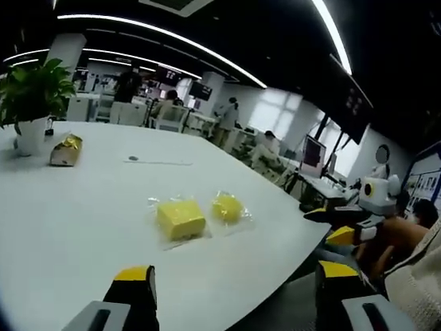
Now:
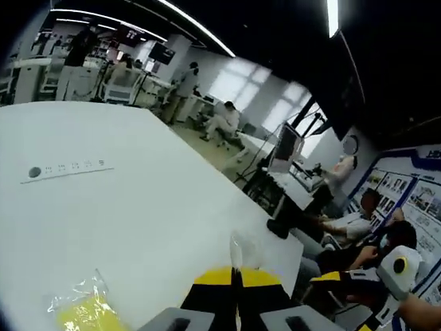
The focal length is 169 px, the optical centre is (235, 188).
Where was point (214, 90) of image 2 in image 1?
[253, 121]
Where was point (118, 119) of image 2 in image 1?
[182, 141]
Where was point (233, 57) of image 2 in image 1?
[265, 88]
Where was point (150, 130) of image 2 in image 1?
[208, 149]
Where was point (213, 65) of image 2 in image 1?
[250, 98]
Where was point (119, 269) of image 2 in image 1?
[199, 204]
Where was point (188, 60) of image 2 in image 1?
[225, 95]
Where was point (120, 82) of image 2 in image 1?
[168, 117]
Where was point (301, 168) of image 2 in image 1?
[336, 180]
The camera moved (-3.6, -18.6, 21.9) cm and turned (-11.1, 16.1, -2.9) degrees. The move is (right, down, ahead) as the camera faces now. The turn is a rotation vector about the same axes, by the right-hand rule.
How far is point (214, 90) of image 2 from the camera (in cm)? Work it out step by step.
Match in image 1: (253, 121)
Lens distortion: too large to triangulate
Estimated depth ≈ 482.0 cm
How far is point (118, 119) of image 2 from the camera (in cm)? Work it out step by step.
Match in image 1: (182, 141)
Lens distortion: too large to triangulate
Estimated depth ≈ 60.0 cm
